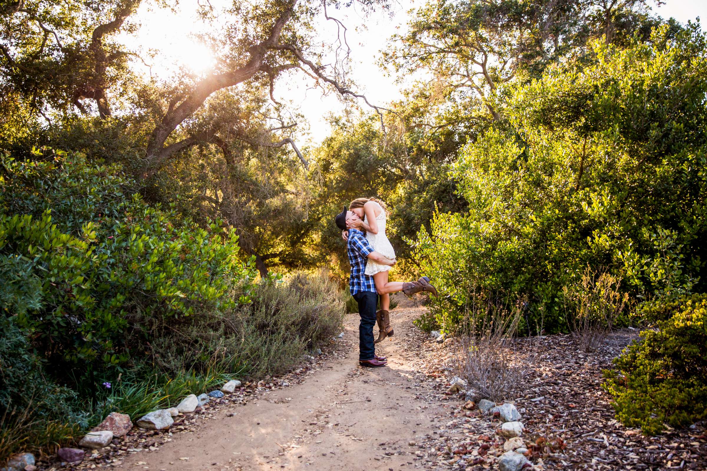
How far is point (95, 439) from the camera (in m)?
3.068
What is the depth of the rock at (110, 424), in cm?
330.3
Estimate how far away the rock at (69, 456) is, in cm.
290.0
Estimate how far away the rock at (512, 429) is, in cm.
302.7
